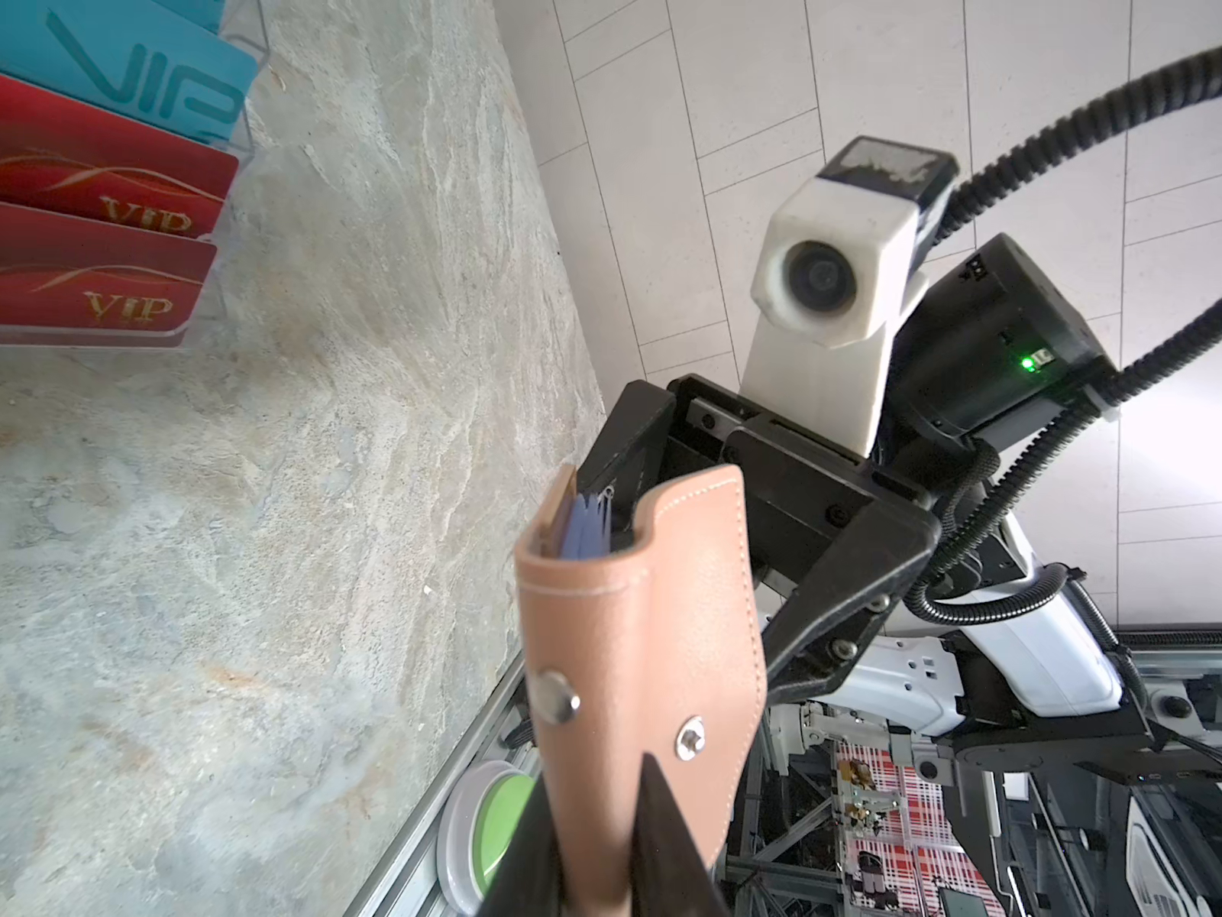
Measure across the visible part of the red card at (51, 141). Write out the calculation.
True size ≈ 3.7 cm
Edge pixels: (29, 205), (66, 98)
Size in pixels = √((66 − 29)² + (205 − 98)²) = 113 px
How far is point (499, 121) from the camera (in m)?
0.540
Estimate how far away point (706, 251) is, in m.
0.647
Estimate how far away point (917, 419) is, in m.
0.215
